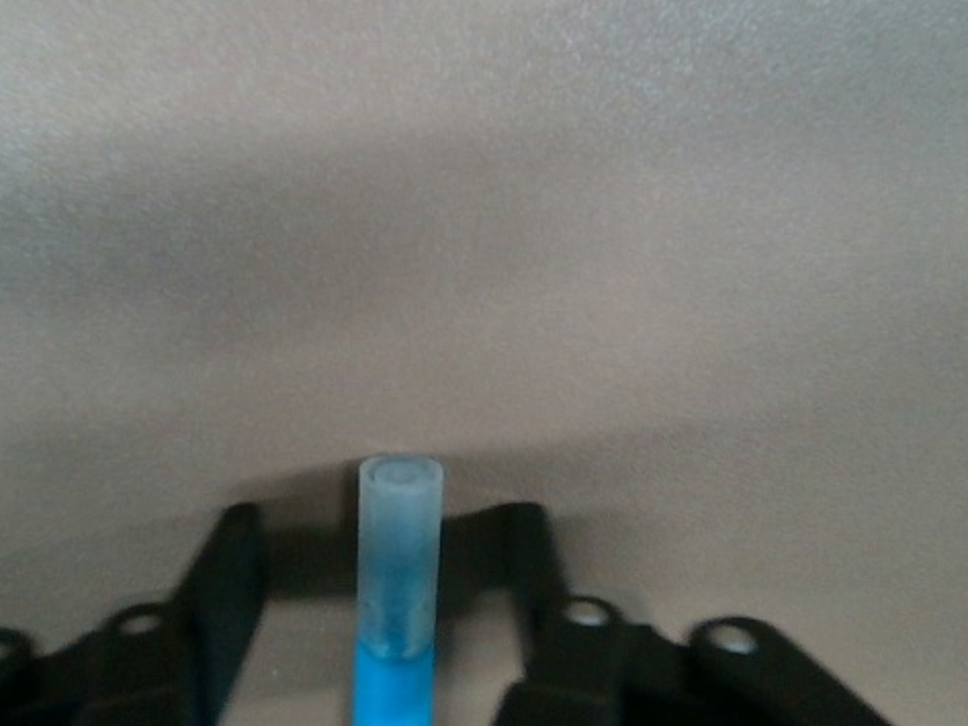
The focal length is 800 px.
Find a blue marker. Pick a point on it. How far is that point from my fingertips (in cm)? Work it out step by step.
Where the fingertips would meet: pixel (384, 543), depth ≈ 16.4 cm
Blue marker: pixel (402, 487), depth ≈ 14.3 cm
Forward = object depth − fingertip depth = 14.3 − 16.4 = -2.1 cm
Right of the fingertips ≈ 0.5 cm
Down from the fingertips ≈ -1.8 cm
Total distance = √(forward² + right² + down²) = √((-2.1)² + 0.5² + (-1.8)²) = 2.8 cm
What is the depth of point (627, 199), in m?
0.141
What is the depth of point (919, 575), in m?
0.156
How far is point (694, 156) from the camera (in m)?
0.139
